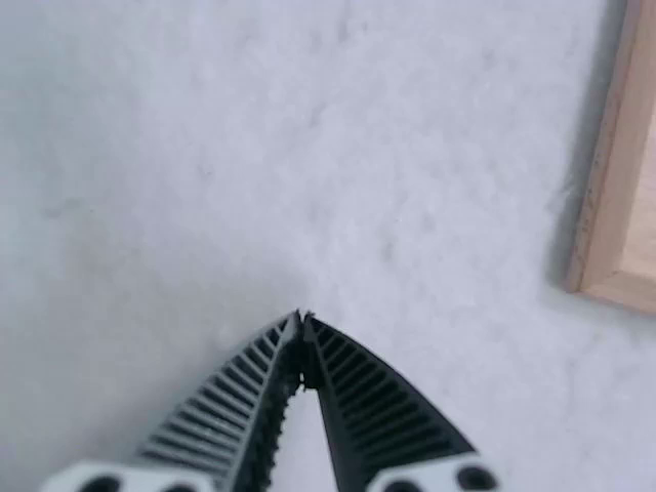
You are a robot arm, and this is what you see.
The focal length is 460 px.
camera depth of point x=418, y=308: 0.153 m
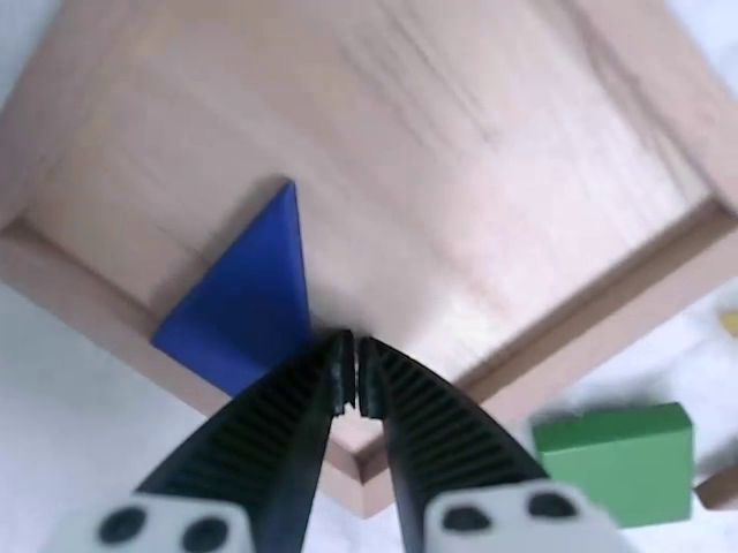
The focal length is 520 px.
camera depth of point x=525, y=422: 0.138 m
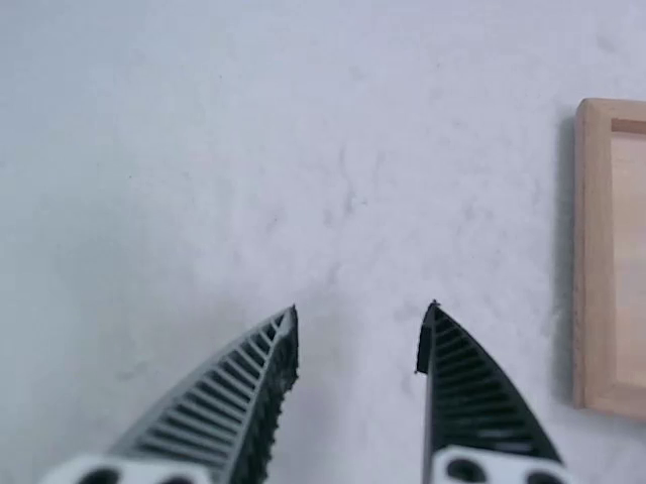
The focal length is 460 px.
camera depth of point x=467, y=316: 0.156 m
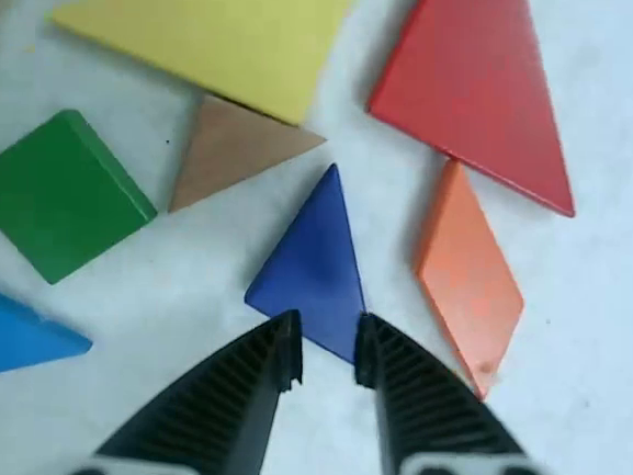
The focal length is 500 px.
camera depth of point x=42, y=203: 0.131 m
